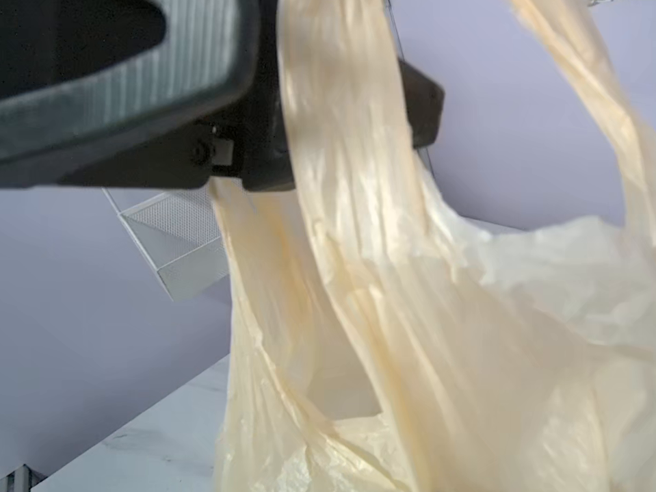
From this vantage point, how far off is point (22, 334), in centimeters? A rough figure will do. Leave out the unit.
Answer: 67
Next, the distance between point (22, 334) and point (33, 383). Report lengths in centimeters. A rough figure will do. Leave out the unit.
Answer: 6
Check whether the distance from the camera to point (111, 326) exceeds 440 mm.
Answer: Yes
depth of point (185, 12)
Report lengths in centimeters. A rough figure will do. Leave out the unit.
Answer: 8
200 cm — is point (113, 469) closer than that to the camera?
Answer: Yes
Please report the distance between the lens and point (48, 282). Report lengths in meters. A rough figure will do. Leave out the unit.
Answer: 0.67
